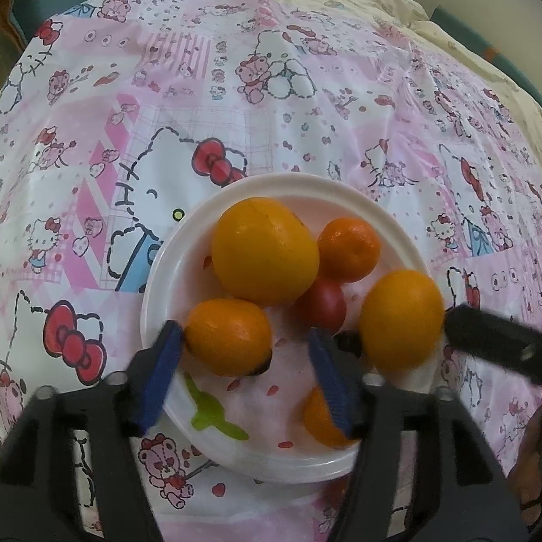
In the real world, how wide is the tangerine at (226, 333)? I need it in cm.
4.2 centimetres
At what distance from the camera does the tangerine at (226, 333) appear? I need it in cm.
11.6 centimetres
